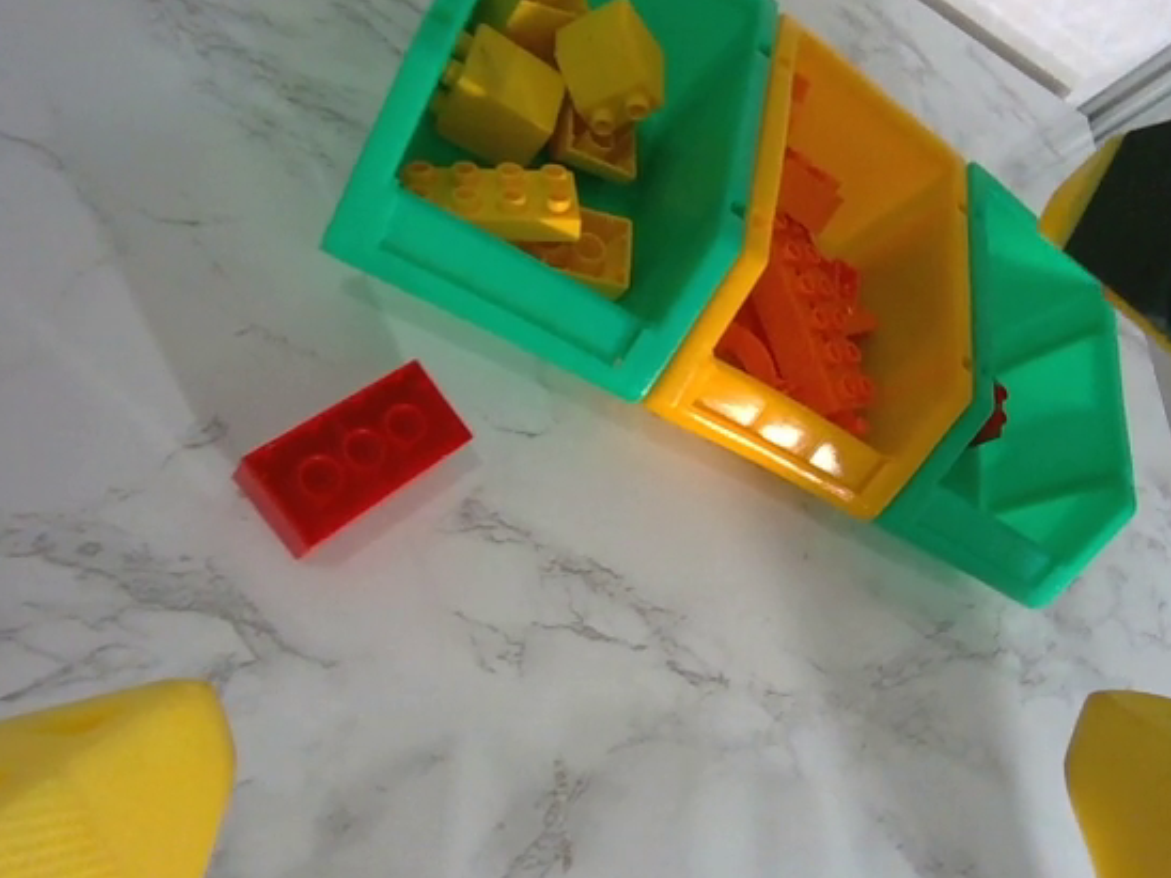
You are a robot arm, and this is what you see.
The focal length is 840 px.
Operator: Suppose the yellow-orange bin at pixel (896, 227) doesn't move. Would the red studded block at pixel (355, 451) have to travel farther from the camera or closer to the camera to reach it?
Robot: Farther.
Operator: If the robot picked up the green bin at pixel (712, 18), which horizontal direction would it need to carry it to reach the red studded block at pixel (355, 451)?
Robot: Left.
Operator: Left or right: which way does the red studded block at pixel (355, 451) travel to reach the yellow-orange bin at pixel (896, 227) in this shot?
Robot: Right.
Operator: Quick one: in the image, is the red studded block at pixel (355, 451) down or up from the yellow-orange bin at pixel (896, 227)?
Robot: Down.
Operator: Relative to the photo, should the red studded block at pixel (355, 451) be pushed down or up so it arrives at the green bin at pixel (712, 18)?
Robot: Up.
